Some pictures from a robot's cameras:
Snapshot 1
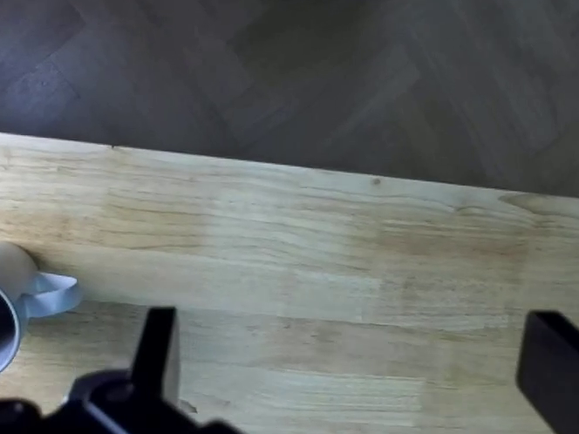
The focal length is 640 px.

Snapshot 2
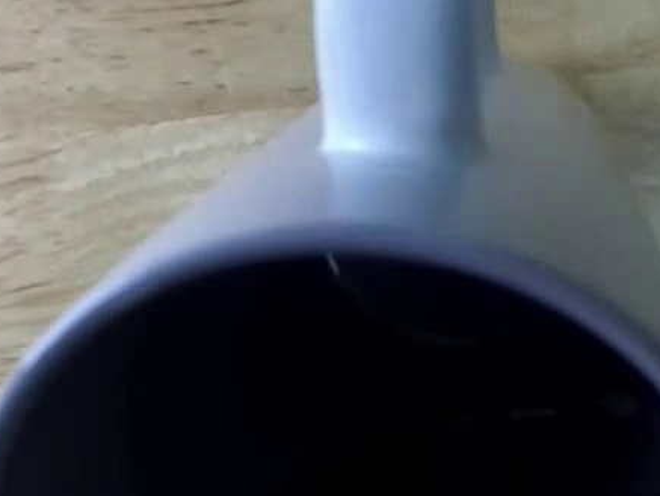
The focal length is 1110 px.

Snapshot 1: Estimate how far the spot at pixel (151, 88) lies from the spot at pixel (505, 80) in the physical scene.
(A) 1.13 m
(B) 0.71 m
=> B
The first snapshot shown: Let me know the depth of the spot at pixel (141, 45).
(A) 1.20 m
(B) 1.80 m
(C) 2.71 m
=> A
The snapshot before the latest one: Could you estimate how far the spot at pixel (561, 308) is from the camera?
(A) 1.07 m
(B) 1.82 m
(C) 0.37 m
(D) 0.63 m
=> D
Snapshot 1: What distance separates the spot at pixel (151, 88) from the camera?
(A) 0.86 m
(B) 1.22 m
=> B
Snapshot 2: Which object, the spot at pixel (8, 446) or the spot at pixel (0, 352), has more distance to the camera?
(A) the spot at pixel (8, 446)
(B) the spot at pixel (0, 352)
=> B
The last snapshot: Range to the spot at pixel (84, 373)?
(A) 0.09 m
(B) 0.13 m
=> B
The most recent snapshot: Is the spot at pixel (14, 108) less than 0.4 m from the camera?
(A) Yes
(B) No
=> A
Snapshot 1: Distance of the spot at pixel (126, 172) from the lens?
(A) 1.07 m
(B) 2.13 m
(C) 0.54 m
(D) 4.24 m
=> C
